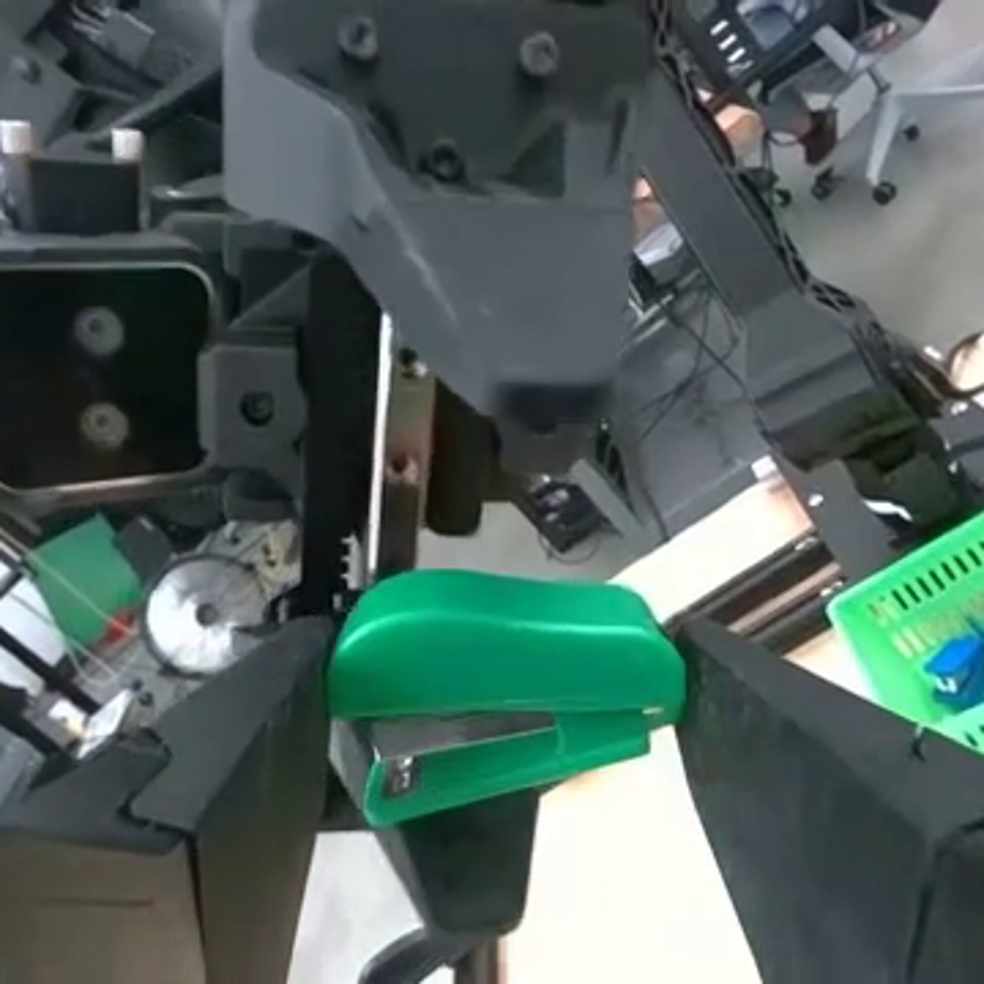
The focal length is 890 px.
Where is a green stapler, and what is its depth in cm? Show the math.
Location: (504, 695)
Endpoints: (334, 716), (662, 630)
Span in the image = √((662 - 334)² + (716 - 630)²) = 339 px
Actual span ≈ 3.5 cm
Depth = focal length · actual span / span in the image = 890 · 3.5 / 339 = 9.2 cm
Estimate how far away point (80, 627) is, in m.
4.905
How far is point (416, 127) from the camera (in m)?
0.119
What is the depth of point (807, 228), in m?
3.106
